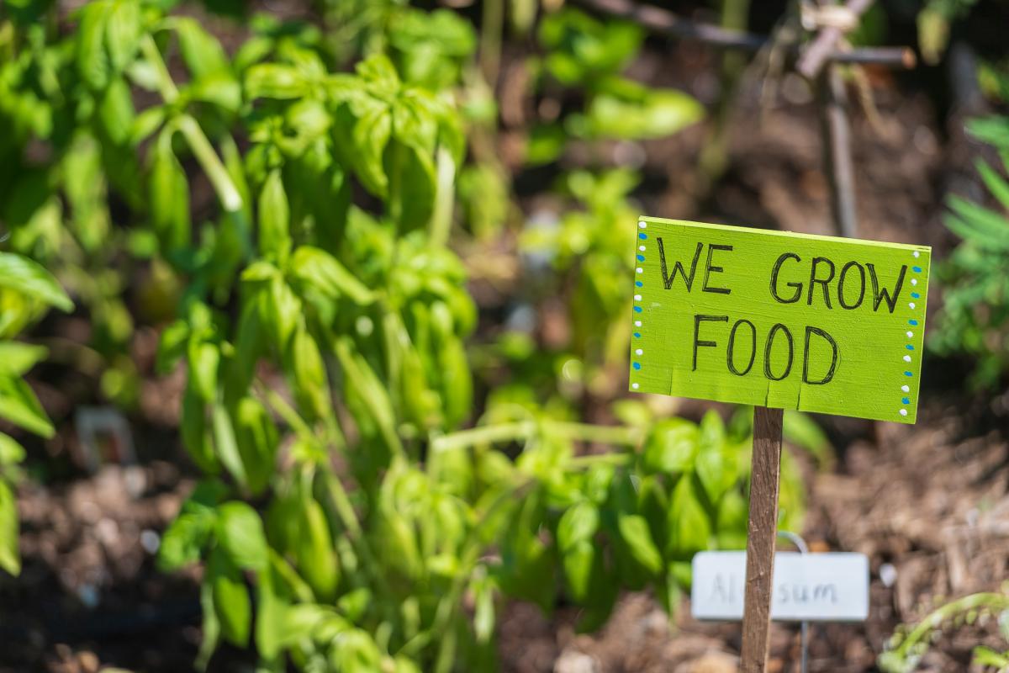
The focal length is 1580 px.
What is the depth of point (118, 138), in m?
0.84
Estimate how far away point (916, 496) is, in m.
1.00
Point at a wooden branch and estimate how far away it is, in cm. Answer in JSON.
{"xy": [837, 151], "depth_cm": 99.7}
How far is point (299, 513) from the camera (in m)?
0.83
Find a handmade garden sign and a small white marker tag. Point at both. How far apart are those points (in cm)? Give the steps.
Handmade garden sign: pixel (778, 319), depth ≈ 70.4 cm
Small white marker tag: pixel (791, 586), depth ≈ 79.9 cm
Gap across the image ≈ 13.6 cm
Depth gap = 79.9 - 70.4 = 9.5 cm
Total distance = √(gap across the image² + depth gap²) = √(13.6² + 9.5²) = 16.6 cm
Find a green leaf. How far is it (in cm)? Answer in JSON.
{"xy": [168, 195], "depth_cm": 83.7}
